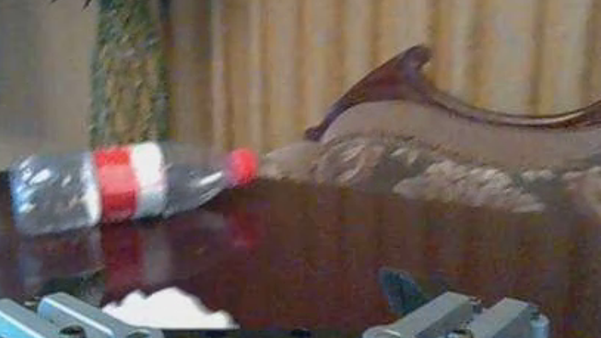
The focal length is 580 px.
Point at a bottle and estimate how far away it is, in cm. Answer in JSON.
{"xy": [64, 192], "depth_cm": 45.1}
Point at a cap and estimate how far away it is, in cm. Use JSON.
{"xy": [241, 163], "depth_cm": 52.7}
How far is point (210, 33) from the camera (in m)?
2.665
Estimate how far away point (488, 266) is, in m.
0.371
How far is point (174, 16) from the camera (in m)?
2.735
